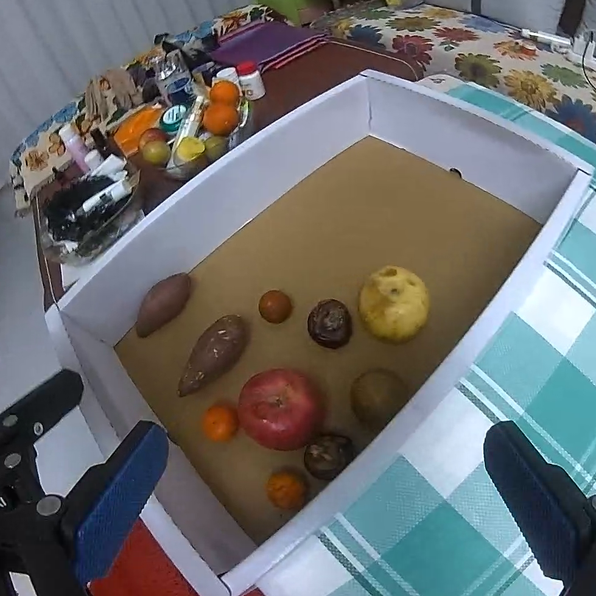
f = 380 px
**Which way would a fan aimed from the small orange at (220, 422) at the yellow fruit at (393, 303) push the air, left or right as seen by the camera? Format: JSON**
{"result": "right"}

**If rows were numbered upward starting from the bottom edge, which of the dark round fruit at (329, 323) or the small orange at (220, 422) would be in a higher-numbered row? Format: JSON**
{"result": "the dark round fruit"}

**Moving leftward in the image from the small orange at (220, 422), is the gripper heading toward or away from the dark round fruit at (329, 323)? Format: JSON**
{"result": "away from"}

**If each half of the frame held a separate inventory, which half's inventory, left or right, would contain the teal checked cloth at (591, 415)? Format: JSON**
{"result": "right"}

